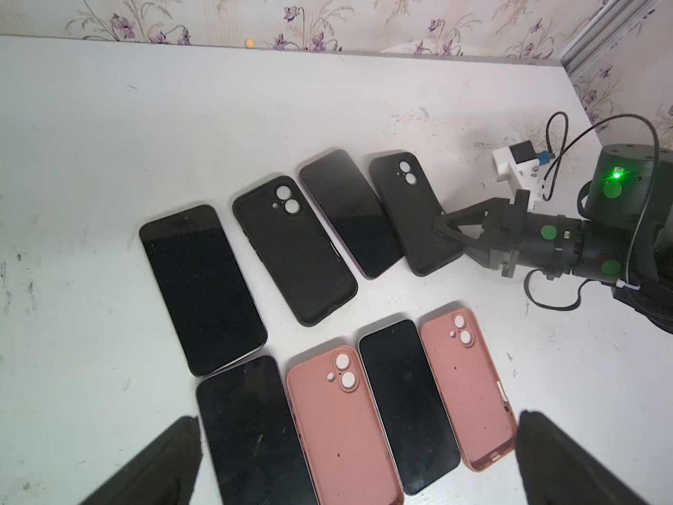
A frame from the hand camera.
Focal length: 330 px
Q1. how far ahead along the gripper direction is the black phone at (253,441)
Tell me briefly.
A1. Something like 4.8 inches.

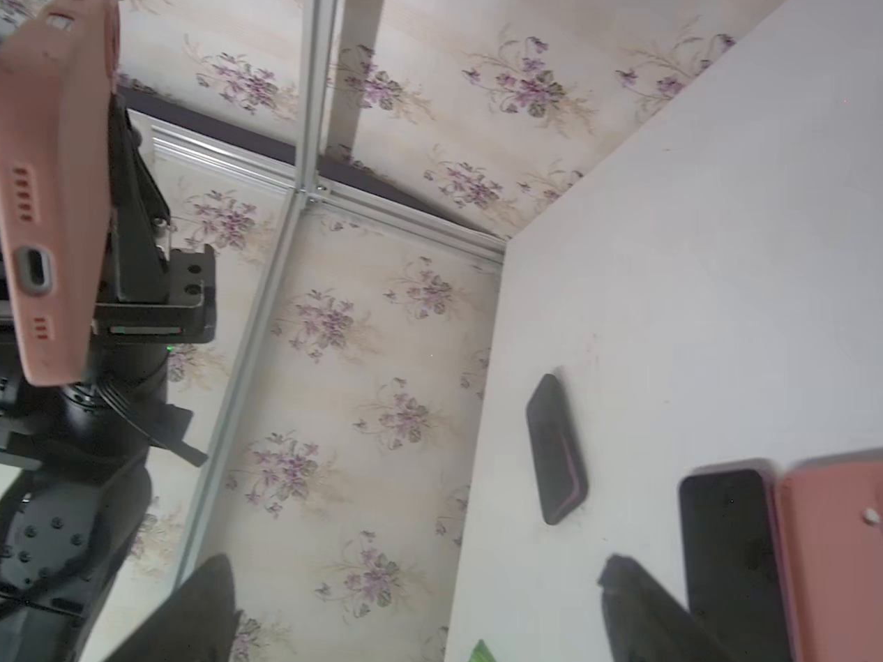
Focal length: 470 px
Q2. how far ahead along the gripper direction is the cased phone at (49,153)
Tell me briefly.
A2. Something like 1.0 inches.

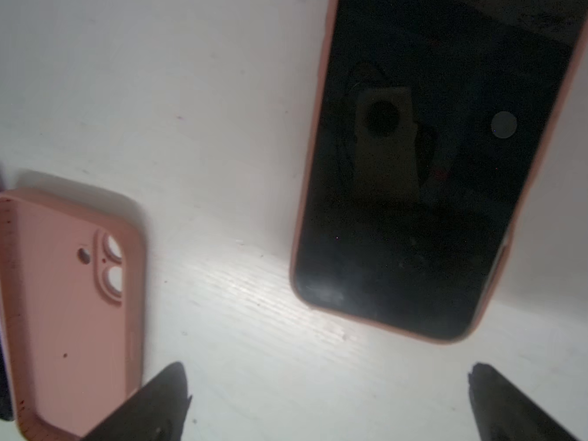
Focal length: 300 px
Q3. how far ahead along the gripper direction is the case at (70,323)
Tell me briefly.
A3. Something like 2.0 inches.

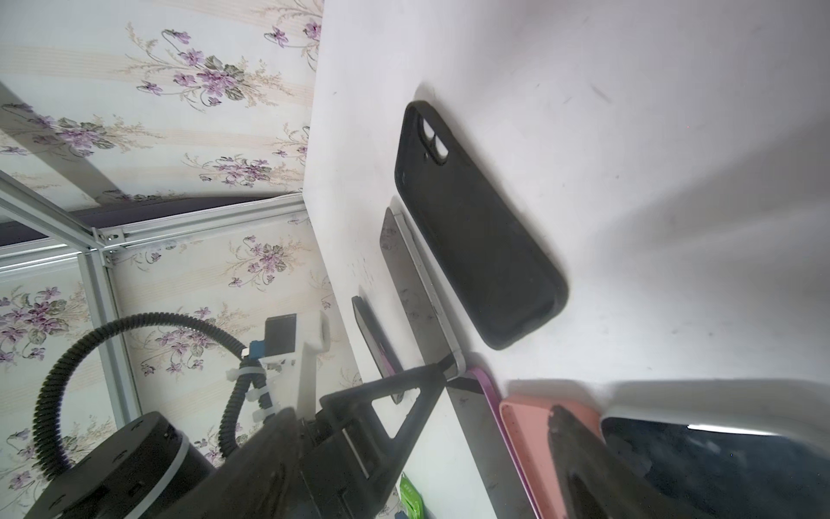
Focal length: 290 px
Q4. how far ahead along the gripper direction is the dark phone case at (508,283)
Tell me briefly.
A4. Something like 3.1 inches.

